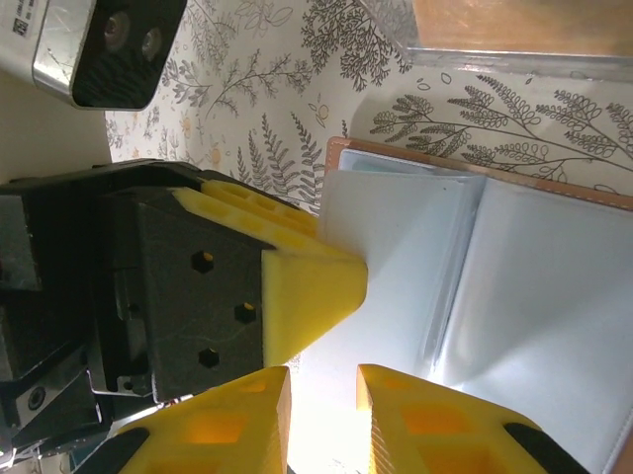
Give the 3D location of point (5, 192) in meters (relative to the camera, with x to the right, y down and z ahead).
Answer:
(-0.069, -0.010, 0.084)

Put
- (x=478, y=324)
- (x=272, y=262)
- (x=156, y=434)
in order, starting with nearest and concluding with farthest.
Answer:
(x=156, y=434)
(x=272, y=262)
(x=478, y=324)

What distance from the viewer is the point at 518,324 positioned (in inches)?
5.21

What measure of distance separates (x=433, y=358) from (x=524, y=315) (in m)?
0.04

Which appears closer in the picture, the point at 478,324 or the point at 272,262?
the point at 272,262

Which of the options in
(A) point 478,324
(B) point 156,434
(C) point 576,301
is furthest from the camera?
(A) point 478,324

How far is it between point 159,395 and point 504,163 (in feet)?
0.45

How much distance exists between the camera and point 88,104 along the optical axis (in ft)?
0.34

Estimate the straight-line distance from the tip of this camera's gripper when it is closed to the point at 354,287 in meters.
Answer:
0.03

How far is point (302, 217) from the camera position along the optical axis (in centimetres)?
14.6

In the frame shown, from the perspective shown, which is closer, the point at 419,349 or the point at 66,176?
the point at 66,176

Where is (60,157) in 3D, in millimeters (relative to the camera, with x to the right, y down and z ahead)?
(-82, -25, 121)

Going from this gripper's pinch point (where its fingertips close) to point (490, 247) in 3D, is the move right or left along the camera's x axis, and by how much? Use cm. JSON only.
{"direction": "right", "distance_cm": 6.0}

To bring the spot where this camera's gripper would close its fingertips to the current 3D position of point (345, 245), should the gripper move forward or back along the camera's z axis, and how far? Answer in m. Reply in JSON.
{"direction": "forward", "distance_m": 0.035}

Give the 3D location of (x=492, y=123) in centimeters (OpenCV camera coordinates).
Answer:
(6.3, -4.1, 14.1)

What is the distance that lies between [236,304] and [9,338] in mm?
50

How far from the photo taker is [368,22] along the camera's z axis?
0.18 m

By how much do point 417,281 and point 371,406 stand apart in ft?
0.24

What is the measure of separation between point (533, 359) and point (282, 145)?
0.17m

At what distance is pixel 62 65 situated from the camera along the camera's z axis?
3.67 inches

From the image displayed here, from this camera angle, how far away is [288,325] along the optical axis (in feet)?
0.34

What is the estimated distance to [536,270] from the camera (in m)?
0.13

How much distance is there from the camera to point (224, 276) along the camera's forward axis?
0.10 m

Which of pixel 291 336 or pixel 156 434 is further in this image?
pixel 291 336

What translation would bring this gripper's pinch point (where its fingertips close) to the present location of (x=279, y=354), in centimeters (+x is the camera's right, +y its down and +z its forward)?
(-1.2, -0.4, 1.1)

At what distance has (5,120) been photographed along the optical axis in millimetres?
104
